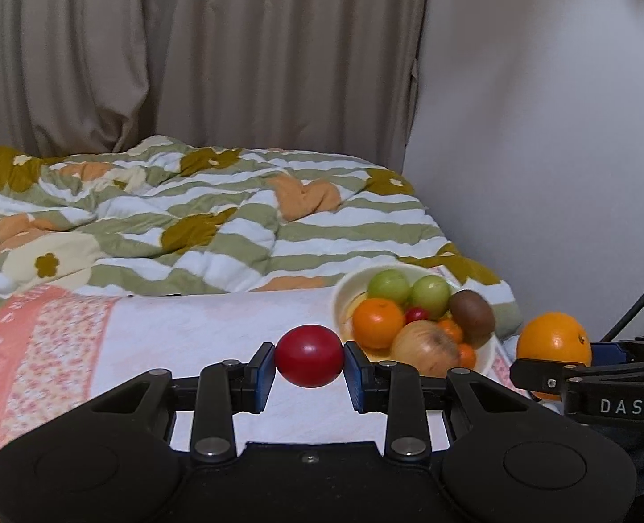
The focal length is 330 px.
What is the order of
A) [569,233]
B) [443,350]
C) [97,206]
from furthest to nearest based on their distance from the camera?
[97,206] > [569,233] > [443,350]

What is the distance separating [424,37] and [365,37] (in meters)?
0.254

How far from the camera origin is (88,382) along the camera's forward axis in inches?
10.39

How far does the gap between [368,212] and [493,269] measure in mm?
431

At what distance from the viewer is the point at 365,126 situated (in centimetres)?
146.3

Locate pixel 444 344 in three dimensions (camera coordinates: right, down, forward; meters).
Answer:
(0.115, 0.076, 0.289)

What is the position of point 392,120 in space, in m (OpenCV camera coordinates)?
(0.317, -0.632, 1.376)

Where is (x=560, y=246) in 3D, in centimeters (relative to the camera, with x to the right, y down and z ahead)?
(60.5, -4.4, 68.7)

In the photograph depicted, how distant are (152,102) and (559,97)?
141.9 centimetres

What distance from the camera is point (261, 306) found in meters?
0.391

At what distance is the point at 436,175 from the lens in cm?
120.6

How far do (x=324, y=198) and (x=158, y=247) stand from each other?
1.624ft

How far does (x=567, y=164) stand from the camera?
63.6 centimetres

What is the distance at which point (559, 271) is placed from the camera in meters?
0.695

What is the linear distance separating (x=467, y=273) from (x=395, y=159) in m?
0.949

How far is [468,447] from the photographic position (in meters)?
0.057

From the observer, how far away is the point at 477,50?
0.860 metres

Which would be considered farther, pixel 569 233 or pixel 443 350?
pixel 569 233

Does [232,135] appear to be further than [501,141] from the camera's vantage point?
Yes

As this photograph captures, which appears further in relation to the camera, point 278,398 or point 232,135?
point 232,135

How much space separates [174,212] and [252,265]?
349 mm

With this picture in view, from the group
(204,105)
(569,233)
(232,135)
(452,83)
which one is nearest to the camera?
(569,233)

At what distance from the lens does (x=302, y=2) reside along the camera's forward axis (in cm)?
102.9
